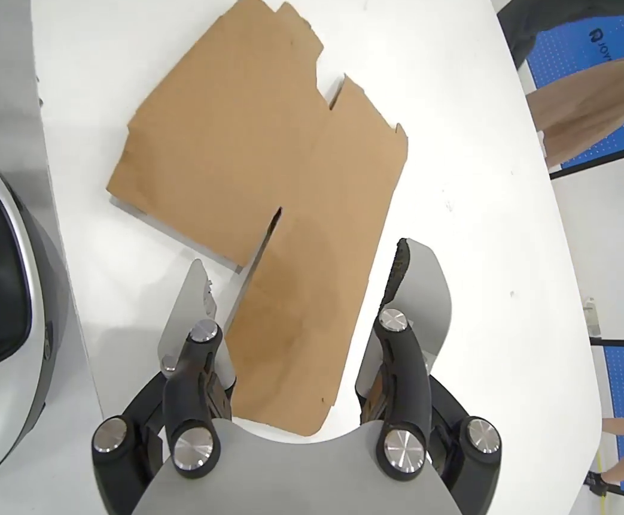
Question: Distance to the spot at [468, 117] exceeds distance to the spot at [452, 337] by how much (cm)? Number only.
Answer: 8.1

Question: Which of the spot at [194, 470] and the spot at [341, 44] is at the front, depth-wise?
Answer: spot at [194, 470]

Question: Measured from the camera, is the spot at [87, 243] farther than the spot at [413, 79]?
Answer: No.

